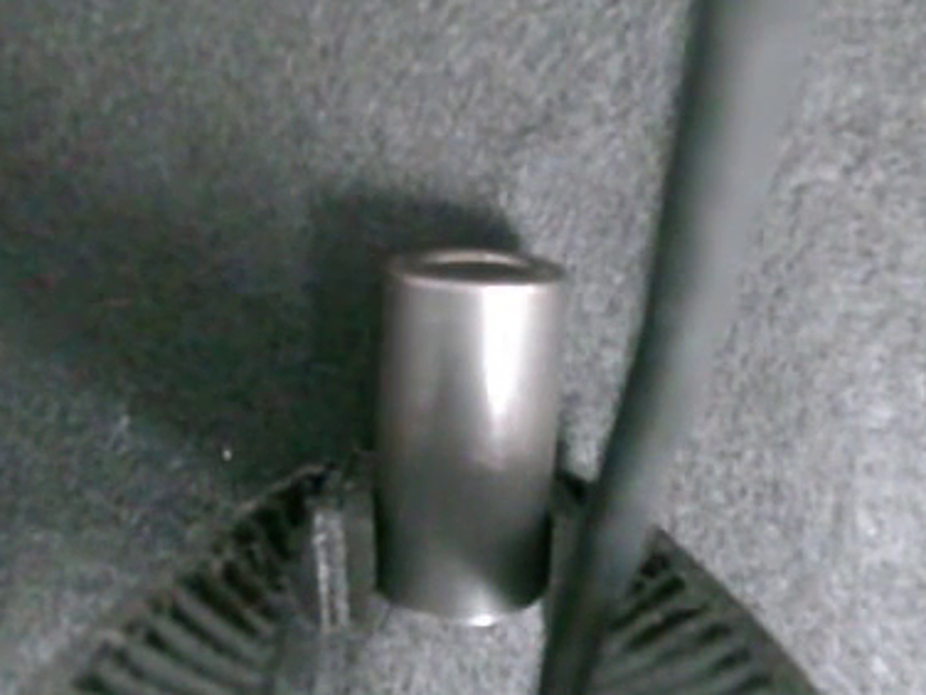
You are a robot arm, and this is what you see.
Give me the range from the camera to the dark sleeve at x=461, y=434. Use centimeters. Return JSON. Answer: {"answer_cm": 12.8}
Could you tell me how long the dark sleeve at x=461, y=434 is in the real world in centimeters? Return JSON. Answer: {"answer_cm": 4.4}
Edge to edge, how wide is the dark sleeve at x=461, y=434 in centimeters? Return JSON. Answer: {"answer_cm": 2.2}
